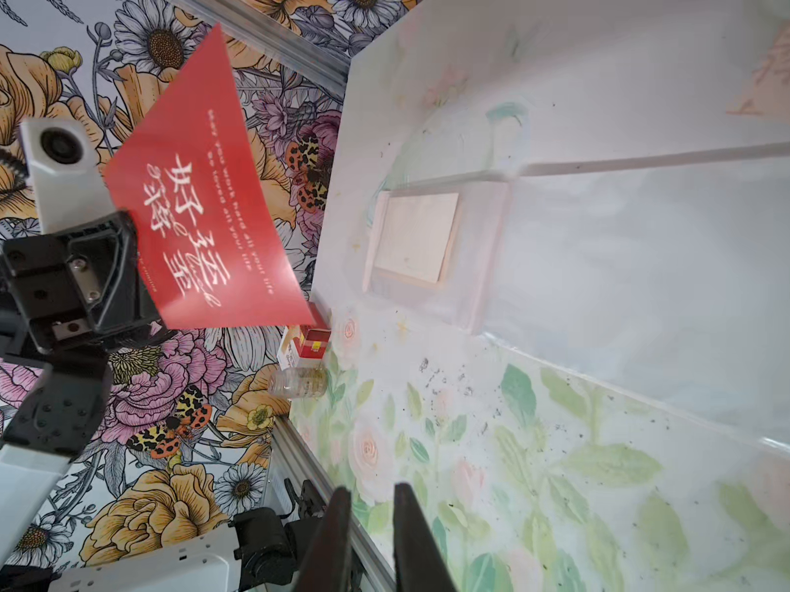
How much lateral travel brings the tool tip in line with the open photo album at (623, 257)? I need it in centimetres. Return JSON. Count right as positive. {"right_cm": 17.8}
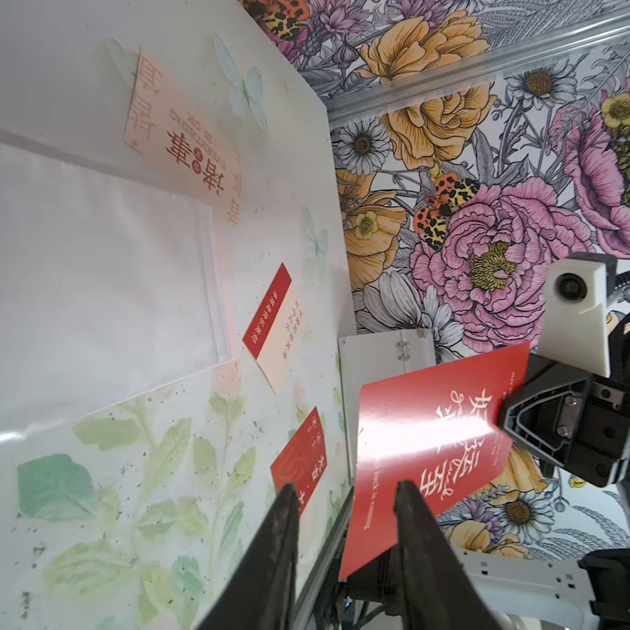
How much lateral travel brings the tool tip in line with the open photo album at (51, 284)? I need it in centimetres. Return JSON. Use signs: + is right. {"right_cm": -17.0}
